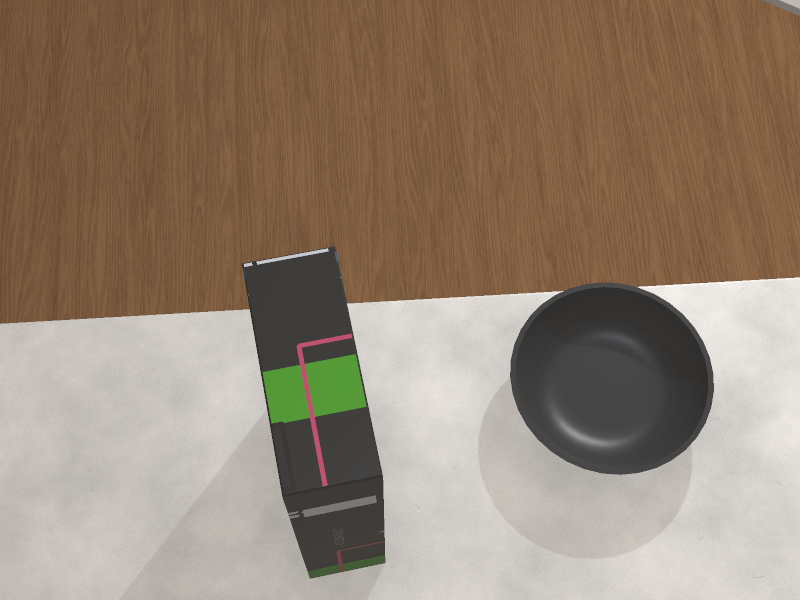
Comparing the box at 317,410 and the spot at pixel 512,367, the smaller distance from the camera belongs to the box at 317,410.
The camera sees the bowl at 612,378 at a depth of 688 millimetres.
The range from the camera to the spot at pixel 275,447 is 492 millimetres.
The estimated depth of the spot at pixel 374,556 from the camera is 628 millimetres.
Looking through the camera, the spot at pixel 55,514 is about 660 millimetres away.
